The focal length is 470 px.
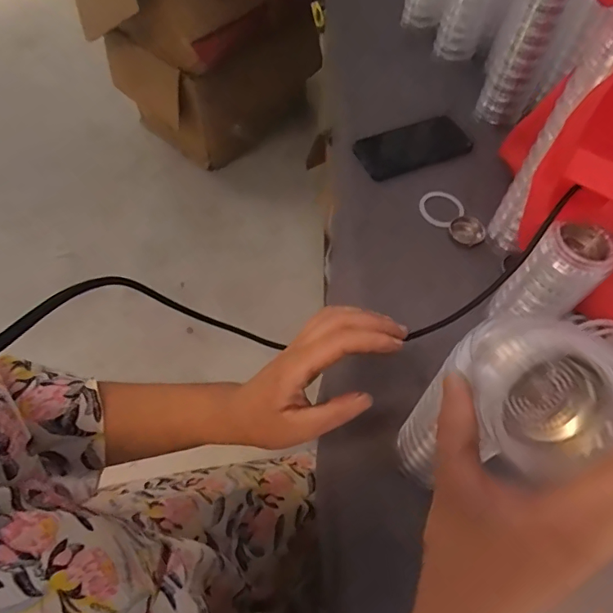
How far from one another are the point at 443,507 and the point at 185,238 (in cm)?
143.1

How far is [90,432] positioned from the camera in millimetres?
338

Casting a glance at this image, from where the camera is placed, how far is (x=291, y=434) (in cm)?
30.9

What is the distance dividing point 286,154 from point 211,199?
288 millimetres

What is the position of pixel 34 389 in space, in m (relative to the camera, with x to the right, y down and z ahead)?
(-0.200, 0.061, 0.344)

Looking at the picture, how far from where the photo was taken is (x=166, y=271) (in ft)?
5.028

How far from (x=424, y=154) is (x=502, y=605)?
0.604 meters

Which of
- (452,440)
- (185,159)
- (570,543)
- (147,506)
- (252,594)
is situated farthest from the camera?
(185,159)

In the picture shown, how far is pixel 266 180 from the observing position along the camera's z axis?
1.522 metres

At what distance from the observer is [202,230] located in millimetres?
1533

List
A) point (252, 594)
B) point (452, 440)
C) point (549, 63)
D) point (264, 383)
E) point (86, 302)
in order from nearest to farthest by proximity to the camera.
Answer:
point (452, 440), point (264, 383), point (252, 594), point (549, 63), point (86, 302)

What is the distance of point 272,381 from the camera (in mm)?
312

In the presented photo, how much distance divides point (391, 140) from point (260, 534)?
0.558m

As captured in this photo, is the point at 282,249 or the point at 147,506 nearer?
the point at 147,506

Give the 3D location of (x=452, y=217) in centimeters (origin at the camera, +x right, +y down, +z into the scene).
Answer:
(19.3, -11.7, 61.9)

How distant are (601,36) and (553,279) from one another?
0.686 ft

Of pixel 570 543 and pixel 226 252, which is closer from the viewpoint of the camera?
pixel 570 543

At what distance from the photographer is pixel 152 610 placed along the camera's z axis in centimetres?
28.8

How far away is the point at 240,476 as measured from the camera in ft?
1.948

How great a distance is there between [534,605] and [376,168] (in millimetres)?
559

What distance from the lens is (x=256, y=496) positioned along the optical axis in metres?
0.581

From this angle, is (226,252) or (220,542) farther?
(226,252)

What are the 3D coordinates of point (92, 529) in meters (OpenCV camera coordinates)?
(-0.133, 0.138, 0.290)
